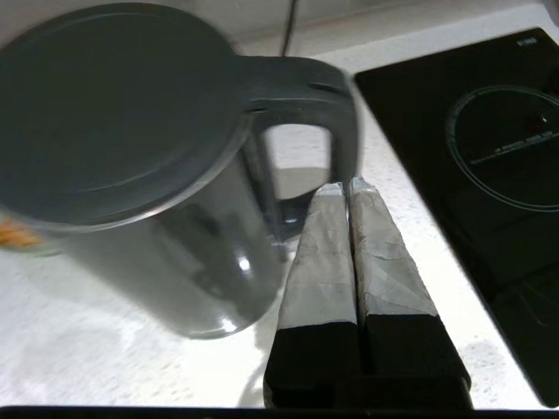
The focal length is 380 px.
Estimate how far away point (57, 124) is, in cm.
15.6
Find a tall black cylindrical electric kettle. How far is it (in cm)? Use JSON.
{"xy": [117, 114], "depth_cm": 15.9}
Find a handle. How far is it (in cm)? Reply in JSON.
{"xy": [299, 88], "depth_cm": 17.6}
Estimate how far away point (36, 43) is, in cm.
17.7
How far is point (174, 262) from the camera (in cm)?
19.2
